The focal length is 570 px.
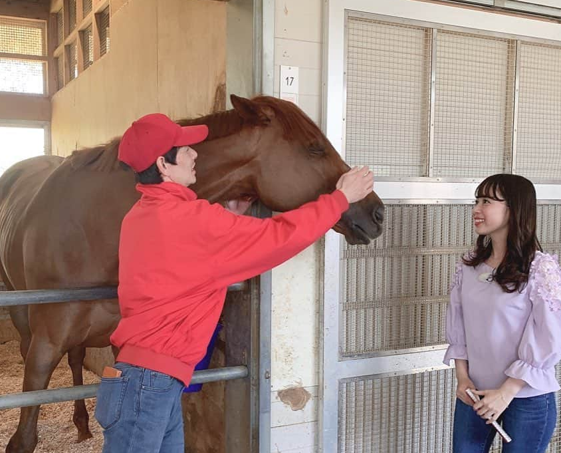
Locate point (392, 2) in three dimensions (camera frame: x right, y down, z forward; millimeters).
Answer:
(398, -793, 2004)

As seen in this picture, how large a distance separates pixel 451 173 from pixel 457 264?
54 cm

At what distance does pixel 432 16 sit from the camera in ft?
6.82

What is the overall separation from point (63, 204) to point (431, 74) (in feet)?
4.68

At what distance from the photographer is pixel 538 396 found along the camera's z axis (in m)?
1.54

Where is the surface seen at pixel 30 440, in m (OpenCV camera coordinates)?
(-0.89, 0.76, 2.02)

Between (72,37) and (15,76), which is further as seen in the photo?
(15,76)

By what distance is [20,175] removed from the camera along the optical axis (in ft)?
11.7

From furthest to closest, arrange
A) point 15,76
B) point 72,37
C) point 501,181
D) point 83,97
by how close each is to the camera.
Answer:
point 15,76 > point 72,37 > point 83,97 > point 501,181

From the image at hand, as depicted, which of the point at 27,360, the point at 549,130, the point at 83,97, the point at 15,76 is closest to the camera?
the point at 27,360

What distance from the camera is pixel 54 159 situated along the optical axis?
373 centimetres

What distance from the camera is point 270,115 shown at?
1699 mm

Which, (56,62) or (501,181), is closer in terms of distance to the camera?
(501,181)

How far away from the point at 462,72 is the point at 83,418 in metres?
2.50

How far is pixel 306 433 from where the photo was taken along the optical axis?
2.03 meters

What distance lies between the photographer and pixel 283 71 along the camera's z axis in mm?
1879

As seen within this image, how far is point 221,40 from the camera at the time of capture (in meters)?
2.17

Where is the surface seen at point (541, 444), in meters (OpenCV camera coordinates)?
(0.71, 0.59, 1.54)

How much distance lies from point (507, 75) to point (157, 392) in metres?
1.84

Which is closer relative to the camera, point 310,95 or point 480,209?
point 480,209

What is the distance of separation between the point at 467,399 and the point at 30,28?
801 centimetres

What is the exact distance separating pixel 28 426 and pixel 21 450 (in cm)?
10

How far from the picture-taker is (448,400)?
2.26m
